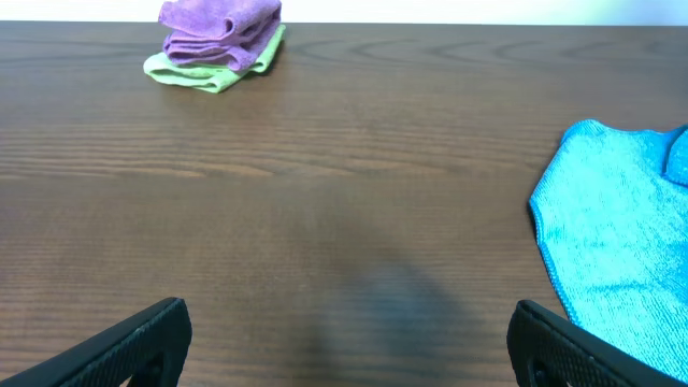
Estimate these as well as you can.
(1) What is the depth value of the surface at 646,137 in centimetres? Digits only.
Solution: 35.9
(2) Which is the far one, the surface at 313,248 or the surface at 460,27?
Solution: surface at 460,27
(3) Tell me the distance from the viewpoint to the surface at 57,349. In centimetres, please. Digits only.
Solution: 20.8
